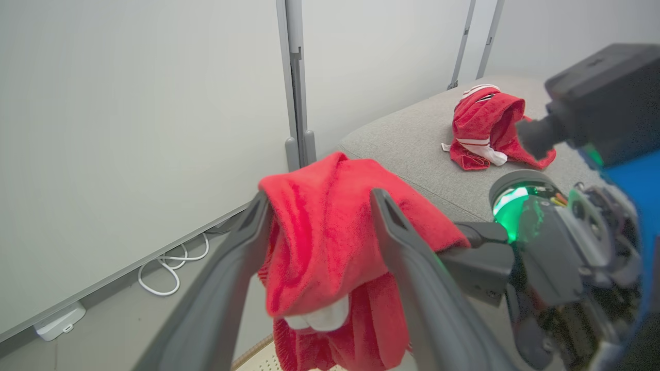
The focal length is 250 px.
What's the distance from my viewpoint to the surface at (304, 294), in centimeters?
9.5

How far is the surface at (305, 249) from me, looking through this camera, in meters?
0.095

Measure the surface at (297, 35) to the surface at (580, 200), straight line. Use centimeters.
74.0

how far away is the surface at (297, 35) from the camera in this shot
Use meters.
0.694

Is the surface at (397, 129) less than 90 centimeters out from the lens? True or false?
true

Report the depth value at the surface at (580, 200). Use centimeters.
10.9

